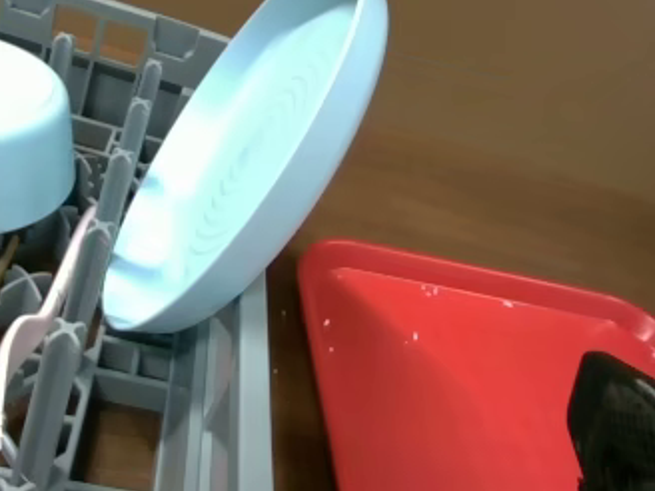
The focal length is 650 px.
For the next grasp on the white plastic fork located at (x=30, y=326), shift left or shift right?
left
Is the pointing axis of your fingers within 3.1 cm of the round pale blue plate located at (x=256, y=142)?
no
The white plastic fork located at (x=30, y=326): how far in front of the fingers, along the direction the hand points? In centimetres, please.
around 12.5 cm
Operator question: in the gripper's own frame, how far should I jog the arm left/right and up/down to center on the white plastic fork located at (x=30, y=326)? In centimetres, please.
8.8 cm left / 9.7 cm down
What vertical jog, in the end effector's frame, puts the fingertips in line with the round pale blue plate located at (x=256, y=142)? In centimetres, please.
5.2 cm down
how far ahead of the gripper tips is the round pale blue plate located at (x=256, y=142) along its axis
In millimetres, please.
around 198 mm
